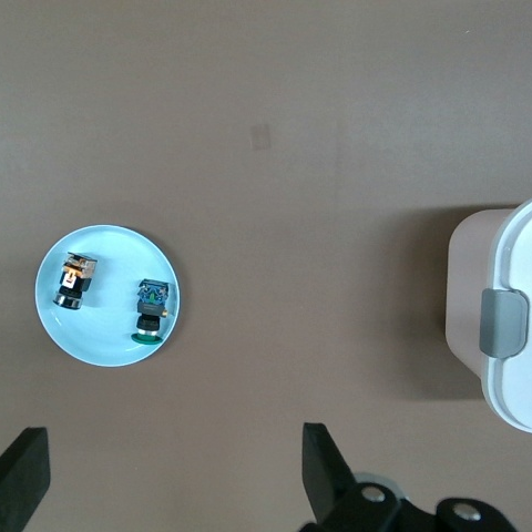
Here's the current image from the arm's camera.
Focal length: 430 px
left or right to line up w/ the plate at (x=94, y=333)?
left
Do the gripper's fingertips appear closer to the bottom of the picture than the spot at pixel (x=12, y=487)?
no
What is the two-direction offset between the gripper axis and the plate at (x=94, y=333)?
left 136mm and down 55mm
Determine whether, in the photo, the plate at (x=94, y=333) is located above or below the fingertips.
above
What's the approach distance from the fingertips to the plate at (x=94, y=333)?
398mm
